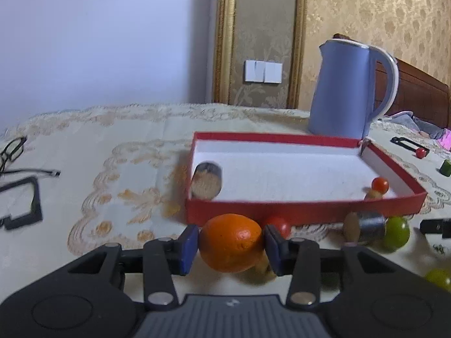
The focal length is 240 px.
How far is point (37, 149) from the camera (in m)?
0.36
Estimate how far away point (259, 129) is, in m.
0.53
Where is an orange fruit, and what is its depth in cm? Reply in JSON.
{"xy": [231, 239], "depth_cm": 12.9}
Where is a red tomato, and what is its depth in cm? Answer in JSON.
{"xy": [379, 183], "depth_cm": 29.9}
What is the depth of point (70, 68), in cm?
74.4
